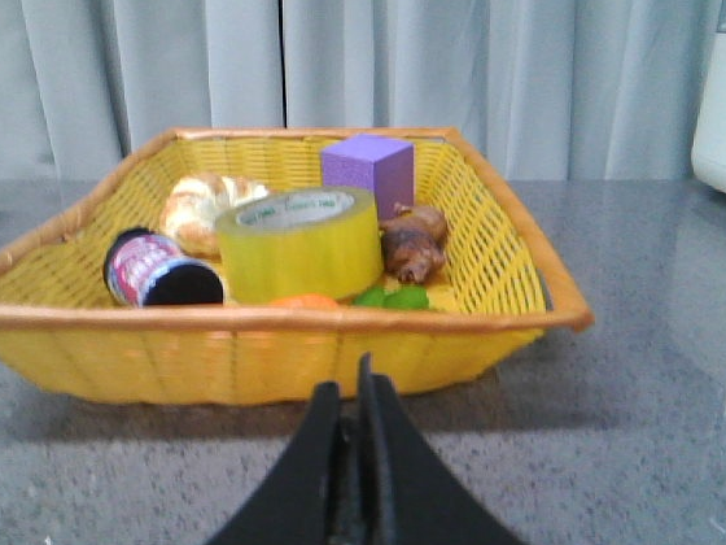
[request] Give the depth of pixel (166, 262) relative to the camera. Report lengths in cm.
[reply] 35.1
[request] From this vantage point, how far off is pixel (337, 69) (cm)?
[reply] 73.2
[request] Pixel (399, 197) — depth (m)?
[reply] 0.555
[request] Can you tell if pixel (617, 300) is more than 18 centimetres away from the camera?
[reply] Yes
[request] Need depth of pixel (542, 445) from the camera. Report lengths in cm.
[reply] 29.2
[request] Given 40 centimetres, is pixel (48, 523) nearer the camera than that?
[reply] Yes
